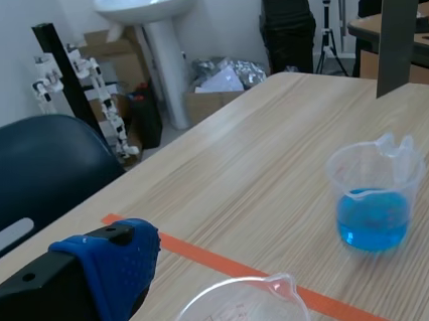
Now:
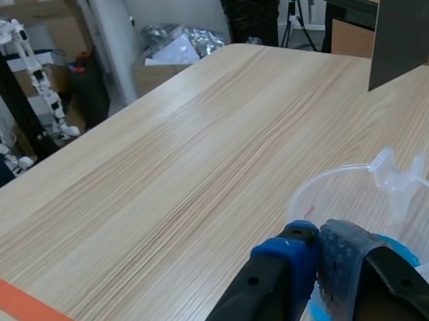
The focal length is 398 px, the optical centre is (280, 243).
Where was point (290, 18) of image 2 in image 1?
[324, 48]
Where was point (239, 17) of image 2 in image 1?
[278, 49]
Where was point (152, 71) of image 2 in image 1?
[201, 98]
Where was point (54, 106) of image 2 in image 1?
[119, 129]
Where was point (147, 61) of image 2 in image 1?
[197, 90]
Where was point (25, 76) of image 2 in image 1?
[97, 104]
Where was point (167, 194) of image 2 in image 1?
[241, 174]
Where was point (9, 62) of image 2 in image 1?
[86, 93]
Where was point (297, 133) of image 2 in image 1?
[331, 134]
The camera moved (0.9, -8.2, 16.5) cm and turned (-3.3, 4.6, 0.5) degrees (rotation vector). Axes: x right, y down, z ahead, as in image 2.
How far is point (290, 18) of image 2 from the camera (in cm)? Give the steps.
Same point in image 1: (324, 48)
Lens distortion: small
Without the rotation = (324, 48) rotated by (3.3, -4.6, -0.5) degrees = (291, 20)
Parallax in y = 20 - 18 = 2 px, too small to triangulate
Depth by eye ≈ 221.7 cm
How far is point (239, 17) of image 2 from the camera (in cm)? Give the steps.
Same point in image 1: (278, 49)
Lens distortion: small
Without the rotation = (278, 49) rotated by (3.3, -4.6, -0.5) degrees = (244, 19)
Parallax in x = 244 - 239 = 5 px, too small to triangulate
Depth by eye ≈ 209.6 cm
